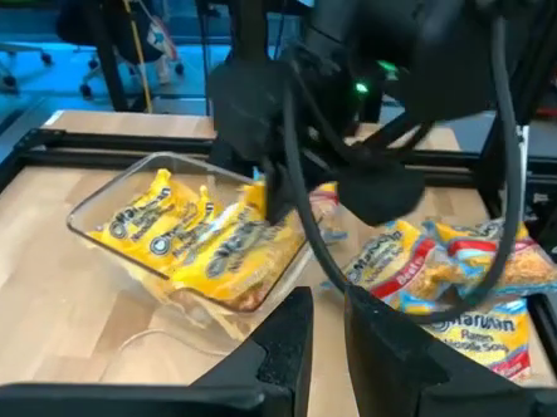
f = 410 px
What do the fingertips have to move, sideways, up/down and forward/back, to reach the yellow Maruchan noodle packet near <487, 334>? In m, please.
0.175 m right, 0.165 m down and 0.226 m forward.
